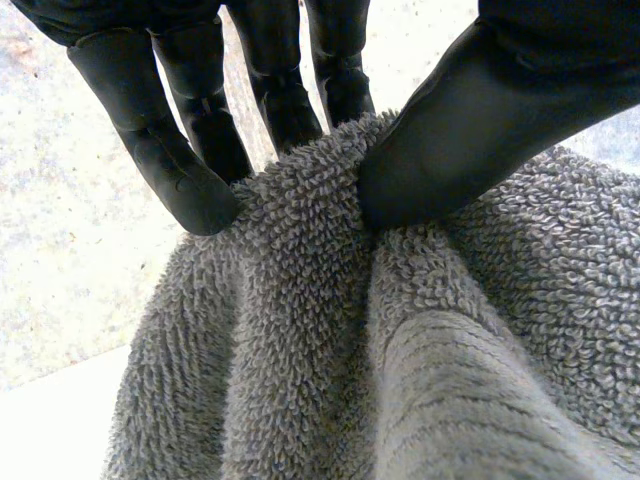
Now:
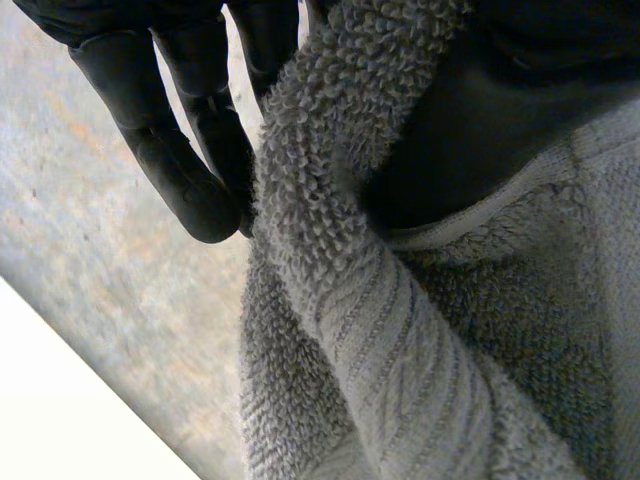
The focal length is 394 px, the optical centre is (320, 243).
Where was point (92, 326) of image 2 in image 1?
out of view
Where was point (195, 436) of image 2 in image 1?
out of view
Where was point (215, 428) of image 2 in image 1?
out of view
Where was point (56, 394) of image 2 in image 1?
out of view
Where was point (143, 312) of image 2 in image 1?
out of view
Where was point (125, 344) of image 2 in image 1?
out of view
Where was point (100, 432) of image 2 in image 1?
out of view
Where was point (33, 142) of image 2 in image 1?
out of view
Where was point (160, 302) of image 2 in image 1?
out of view
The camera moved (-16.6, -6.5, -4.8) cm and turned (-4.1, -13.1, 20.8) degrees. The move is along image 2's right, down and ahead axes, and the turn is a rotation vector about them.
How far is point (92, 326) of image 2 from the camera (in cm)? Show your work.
Match in image 1: out of view, so can't triangulate
Depth ≈ 59.3 cm
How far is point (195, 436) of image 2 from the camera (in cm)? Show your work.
Match in image 1: out of view, so can't triangulate
Depth ≈ 62.6 cm
